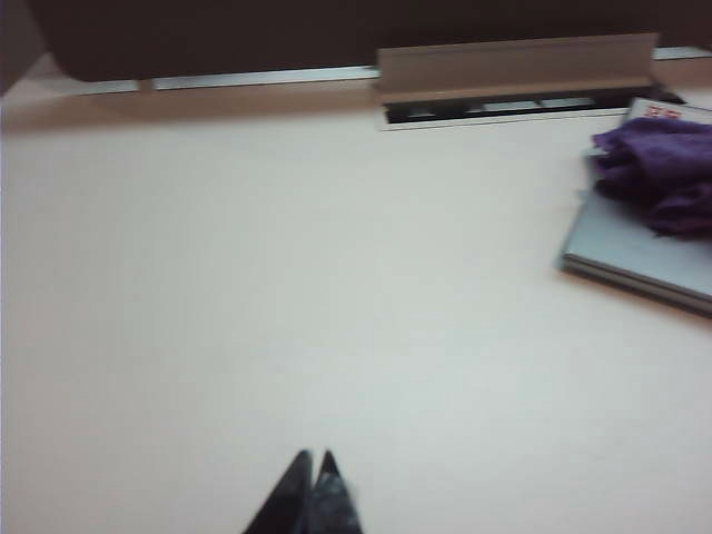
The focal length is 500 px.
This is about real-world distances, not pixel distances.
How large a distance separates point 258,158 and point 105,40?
11.06 inches

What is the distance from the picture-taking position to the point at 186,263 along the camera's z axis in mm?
432

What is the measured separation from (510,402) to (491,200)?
0.224 meters

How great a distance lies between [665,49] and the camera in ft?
2.481

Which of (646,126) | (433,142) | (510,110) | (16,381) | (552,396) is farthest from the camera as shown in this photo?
(510,110)

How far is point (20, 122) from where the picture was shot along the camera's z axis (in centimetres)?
64.6

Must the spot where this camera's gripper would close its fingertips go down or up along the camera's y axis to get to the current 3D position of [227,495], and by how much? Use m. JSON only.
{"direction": "down", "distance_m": 0.089}

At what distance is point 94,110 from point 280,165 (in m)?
0.303

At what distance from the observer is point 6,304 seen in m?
0.403

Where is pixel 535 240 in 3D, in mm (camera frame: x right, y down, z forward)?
(148, -24, 440)

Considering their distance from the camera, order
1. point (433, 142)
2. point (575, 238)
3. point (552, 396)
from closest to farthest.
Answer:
point (552, 396) → point (575, 238) → point (433, 142)

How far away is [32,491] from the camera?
28.8cm

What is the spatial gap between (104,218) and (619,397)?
461 millimetres

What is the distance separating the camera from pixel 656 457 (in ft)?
0.952

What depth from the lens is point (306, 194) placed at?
506 millimetres

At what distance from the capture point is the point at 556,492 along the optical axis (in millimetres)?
278

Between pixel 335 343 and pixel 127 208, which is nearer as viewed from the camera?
pixel 335 343

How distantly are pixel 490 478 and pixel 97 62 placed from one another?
685 mm

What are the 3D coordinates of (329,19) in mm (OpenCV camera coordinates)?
(-45, -315, 641)

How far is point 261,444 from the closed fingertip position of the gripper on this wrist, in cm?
22.7

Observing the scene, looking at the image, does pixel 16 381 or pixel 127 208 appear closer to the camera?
pixel 16 381

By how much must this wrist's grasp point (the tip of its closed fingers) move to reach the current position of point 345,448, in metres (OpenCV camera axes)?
(-0.003, 0.070, 0.206)

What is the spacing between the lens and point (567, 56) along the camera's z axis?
2.190ft

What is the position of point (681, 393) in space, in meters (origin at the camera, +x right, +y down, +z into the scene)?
(0.200, 0.079, 0.322)

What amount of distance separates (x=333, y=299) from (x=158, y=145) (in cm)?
33.7

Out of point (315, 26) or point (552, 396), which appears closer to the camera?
point (552, 396)

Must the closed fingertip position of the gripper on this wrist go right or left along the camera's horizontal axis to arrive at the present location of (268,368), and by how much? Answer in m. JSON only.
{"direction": "left", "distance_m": 0.057}
